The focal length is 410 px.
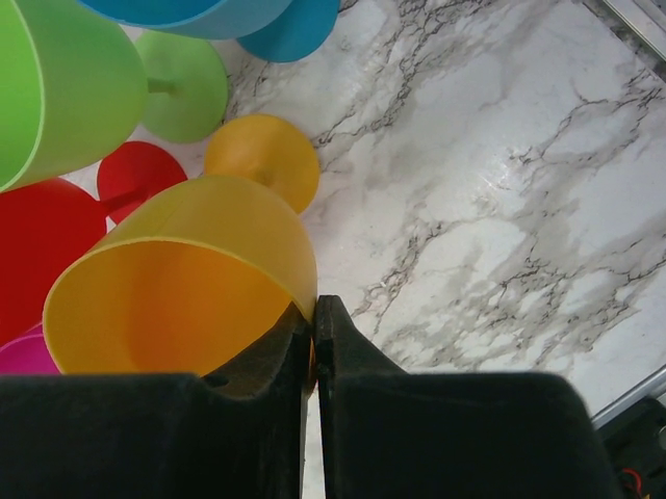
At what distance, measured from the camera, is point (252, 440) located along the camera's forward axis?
47mm

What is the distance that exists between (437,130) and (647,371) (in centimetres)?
24.8

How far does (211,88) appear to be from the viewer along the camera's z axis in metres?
0.27

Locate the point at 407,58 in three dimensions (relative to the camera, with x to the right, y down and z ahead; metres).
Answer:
(0.046, -0.122, 0.257)

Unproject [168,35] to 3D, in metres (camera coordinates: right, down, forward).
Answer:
(-0.109, -0.141, 0.266)

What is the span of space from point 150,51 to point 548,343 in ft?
1.17

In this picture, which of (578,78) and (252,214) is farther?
(578,78)

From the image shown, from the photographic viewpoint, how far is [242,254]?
11.0 cm

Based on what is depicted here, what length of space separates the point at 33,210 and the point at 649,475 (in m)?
0.47

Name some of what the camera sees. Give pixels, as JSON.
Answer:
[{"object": "orange wine glass", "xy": [178, 281]}]

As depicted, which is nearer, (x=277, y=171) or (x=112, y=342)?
(x=112, y=342)

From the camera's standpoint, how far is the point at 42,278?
174 millimetres

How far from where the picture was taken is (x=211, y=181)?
14.5cm

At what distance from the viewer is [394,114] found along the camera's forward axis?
0.884 ft

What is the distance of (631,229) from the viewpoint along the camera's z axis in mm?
277

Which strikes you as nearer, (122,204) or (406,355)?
(122,204)

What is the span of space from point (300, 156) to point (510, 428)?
0.25 m

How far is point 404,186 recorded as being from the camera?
11.20 inches
